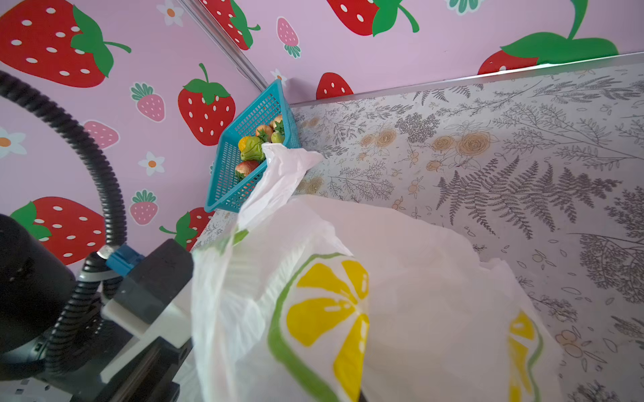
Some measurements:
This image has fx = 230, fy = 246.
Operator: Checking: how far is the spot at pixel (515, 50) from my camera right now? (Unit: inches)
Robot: 13.4 inches
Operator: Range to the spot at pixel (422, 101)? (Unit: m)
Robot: 0.420 meters
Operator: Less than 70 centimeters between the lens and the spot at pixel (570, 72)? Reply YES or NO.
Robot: YES
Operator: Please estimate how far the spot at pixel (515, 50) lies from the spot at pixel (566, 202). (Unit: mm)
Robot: 241 millimeters
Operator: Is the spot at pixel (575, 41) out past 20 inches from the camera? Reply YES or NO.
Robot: NO
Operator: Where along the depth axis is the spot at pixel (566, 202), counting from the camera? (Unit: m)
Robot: 0.231 meters
